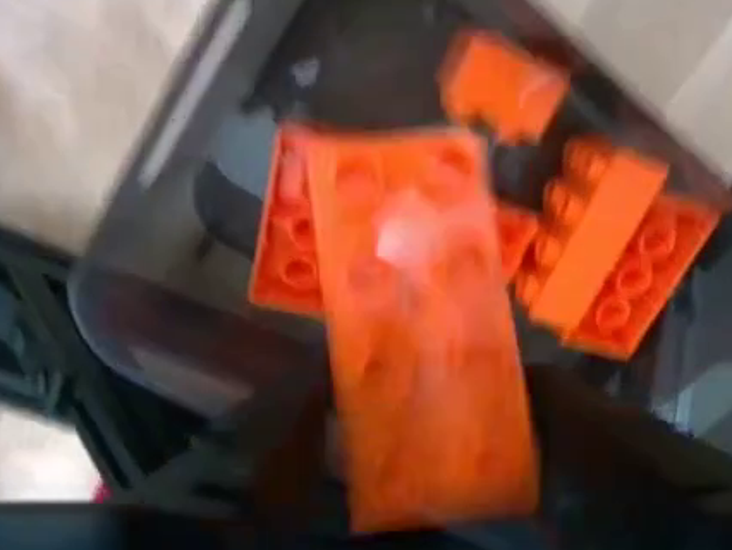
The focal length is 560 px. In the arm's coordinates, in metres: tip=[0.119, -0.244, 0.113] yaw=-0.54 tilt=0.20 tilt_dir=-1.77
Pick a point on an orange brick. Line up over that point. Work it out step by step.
Orange brick: at (427, 332)
Spot straight below the gripper: (420, 392)
Gap right in the picture ≈ -0.001 m
Gap up in the picture ≈ 0.018 m
Picture right, in the arm's axes = (cos(yaw), sin(yaw)) = (cos(-0.54), sin(-0.54)) = (0.858, -0.514)
Picture up, in the arm's axes = (-sin(yaw), cos(yaw)) = (0.514, 0.858)
Move = gap right · picture right + gap up · picture up = -0.001 · (0.858, -0.514) + 0.018 · (0.514, 0.858) = (0.008, 0.016) m
New position = tip + move = (0.119, -0.244) + (0.008, 0.016) = (0.127, -0.228) m
Length of the move = √(0.008² + 0.016²) = 0.018 m
Lined up before the move (within 0.02 m)? 0.018 < 0.02, so yes
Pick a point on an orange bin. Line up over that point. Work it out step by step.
Orange bin: at (158, 308)
Spot straight below the gripper: (420, 392)
Gap right in the picture ≈ -0.066 m
Gap up in the picture ≈ -0.010 m, after correcting for the viewing angle (in raw pixels, the point is above the landing spot)
Picture right, in the arm's axes = (cos(yaw), sin(yaw)) = (cos(-0.54), sin(-0.54)) = (0.858, -0.514)
Picture up, in the arm's axes = (-sin(yaw), cos(yaw)) = (0.514, 0.858)
Move = gap right · picture right + gap up · picture up = -0.066 · (0.858, -0.514) + (-0.010) · (0.514, 0.858) = (-0.062, 0.025) m
New position = tip + move = (0.119, -0.244) + (-0.062, 0.025) = (0.057, -0.219) m
Length of the move = √((-0.062)² + 0.025²) = 0.067 m
Lined up before the move (within 0.02 m)? 0.067 ≥ 0.02, so no
